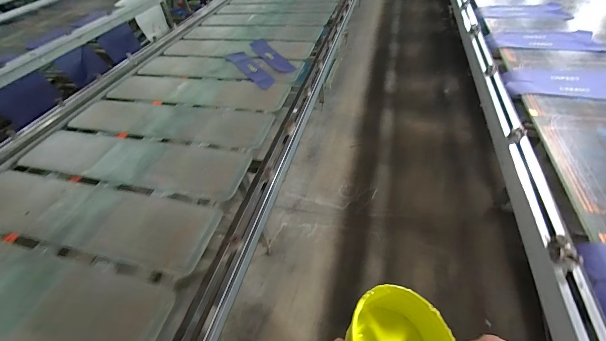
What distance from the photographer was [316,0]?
1640 mm

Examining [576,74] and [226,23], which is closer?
[576,74]

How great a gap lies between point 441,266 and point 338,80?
1.647 meters

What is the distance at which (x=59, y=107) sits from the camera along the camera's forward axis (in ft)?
3.394

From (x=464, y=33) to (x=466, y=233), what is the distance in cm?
97.8

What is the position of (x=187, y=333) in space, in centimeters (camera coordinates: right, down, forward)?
(-22.2, 31.4, 50.4)

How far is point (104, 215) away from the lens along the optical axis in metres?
0.749

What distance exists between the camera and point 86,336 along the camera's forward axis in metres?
0.585

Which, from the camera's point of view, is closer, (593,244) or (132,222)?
(593,244)

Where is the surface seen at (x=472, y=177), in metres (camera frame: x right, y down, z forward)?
(0.943, 0.041, 1.455)

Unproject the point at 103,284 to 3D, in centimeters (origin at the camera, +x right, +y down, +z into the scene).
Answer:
(-50.6, 28.8, 66.5)

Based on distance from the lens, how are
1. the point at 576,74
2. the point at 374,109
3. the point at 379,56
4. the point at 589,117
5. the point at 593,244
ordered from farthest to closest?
the point at 379,56
the point at 374,109
the point at 576,74
the point at 589,117
the point at 593,244

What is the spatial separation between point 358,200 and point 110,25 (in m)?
1.958

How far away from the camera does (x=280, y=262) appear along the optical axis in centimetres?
131.1

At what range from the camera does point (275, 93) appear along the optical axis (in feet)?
3.487

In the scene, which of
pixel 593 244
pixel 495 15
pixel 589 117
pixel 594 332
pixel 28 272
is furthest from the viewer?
pixel 495 15

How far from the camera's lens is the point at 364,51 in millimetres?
2473

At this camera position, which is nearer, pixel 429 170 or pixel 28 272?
pixel 28 272

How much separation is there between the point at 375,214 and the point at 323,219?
0.285 m

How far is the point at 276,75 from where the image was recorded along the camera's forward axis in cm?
116.3

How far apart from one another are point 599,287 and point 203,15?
2064 millimetres

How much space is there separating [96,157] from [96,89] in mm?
461

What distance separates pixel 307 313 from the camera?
1.167 meters
